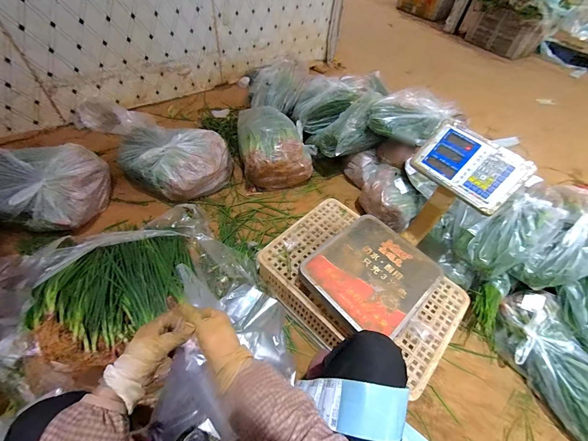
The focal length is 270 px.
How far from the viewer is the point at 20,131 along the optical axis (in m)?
1.369

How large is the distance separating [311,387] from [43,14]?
1.705 meters

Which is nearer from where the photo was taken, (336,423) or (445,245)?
(336,423)

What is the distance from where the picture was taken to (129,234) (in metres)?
0.928

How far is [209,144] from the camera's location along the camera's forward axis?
117.0 cm

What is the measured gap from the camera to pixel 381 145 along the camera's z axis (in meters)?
1.223

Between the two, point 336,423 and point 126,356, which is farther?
point 336,423

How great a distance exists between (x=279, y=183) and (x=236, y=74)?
105.4 centimetres

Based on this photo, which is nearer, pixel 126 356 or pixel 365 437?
pixel 126 356

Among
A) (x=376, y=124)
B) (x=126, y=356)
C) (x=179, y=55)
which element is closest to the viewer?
(x=126, y=356)

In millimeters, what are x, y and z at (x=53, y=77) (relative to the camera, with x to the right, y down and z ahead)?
(-1154, -686, 1277)

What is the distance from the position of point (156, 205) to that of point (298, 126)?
29.81 inches

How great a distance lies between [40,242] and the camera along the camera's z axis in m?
1.007

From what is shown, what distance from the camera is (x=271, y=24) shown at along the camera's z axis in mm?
1700

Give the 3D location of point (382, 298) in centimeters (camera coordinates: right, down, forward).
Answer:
(23.2, 20.4, 69.8)

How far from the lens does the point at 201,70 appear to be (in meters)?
1.654

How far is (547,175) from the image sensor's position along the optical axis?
157.2cm

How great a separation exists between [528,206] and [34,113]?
220.4cm

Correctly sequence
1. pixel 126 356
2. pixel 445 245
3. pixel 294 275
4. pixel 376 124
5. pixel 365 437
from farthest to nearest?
pixel 376 124 > pixel 445 245 > pixel 294 275 > pixel 365 437 > pixel 126 356

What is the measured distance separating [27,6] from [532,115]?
9.710 ft

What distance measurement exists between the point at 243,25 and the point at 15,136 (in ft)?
4.500

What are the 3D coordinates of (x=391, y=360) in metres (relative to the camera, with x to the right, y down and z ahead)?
(0.174, 0.252, 0.478)

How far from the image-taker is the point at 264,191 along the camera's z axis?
127.0cm
